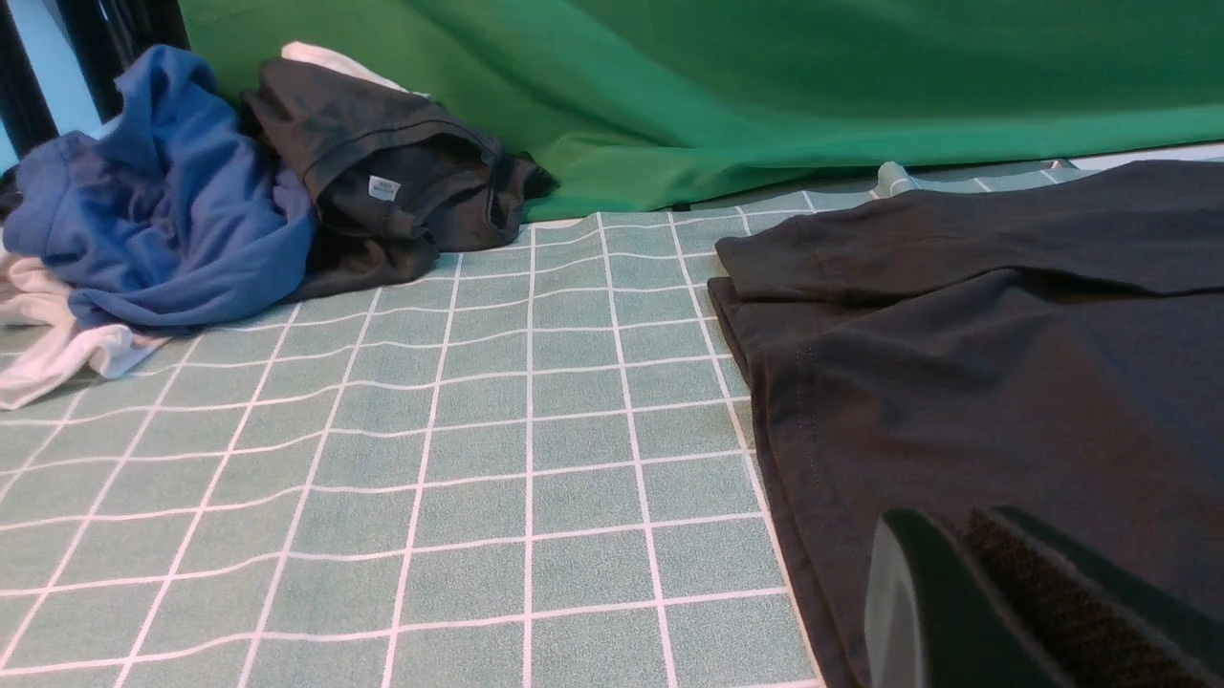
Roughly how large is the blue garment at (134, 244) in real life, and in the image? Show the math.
Actual span: about 14.3 cm
Edge pixels: (69, 301), (253, 142)
Span in pixels = sqrt((253 - 69)^2 + (301 - 142)^2) = 243 px
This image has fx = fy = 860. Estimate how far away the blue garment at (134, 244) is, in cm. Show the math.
Depth = focal length * actual span / span in pixels = 860 * 14.3 / 243 = 50.6 cm
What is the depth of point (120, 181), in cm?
54.1
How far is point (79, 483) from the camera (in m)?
0.404
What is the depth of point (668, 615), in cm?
30.2
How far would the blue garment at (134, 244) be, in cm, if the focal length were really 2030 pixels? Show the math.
Depth = focal length * actual span / span in pixels = 2030 * 14.3 / 243 = 119.5 cm
